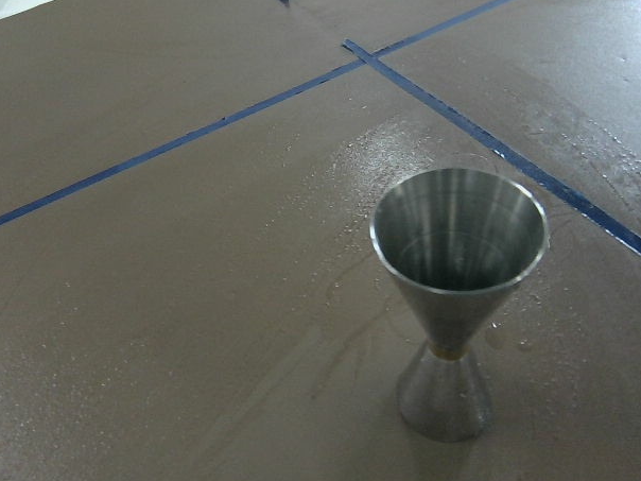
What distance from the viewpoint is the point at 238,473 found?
216 millimetres

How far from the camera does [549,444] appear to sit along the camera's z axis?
20.5 cm

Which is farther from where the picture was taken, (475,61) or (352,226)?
(475,61)

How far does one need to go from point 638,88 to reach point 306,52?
263 mm

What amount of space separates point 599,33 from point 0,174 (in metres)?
0.492

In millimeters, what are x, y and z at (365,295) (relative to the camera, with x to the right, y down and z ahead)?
(24, 30, 266)

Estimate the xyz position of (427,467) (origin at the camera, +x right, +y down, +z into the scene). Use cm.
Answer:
(4.4, 9.5, 20.6)

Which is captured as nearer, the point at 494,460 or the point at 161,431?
the point at 494,460

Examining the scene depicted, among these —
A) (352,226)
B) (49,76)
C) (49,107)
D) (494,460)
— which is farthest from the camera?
(49,76)

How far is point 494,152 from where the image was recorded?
323mm

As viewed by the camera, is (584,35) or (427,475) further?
(584,35)

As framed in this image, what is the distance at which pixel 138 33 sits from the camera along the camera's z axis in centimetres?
52.1

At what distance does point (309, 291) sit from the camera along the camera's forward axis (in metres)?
0.273

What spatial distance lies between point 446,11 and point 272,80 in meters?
0.178

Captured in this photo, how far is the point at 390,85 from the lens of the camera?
0.390 m

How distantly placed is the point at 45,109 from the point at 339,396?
1.270ft

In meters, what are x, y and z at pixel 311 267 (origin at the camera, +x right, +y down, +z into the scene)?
(-0.005, 0.015, 0.284)

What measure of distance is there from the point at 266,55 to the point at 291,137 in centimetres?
12.8

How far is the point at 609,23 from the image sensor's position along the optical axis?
403 millimetres

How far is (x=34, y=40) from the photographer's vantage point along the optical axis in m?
0.550

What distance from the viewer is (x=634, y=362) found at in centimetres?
22.1

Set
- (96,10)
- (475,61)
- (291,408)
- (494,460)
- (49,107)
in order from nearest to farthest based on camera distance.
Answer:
(494,460) → (291,408) → (475,61) → (49,107) → (96,10)

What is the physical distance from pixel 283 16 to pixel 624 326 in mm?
417
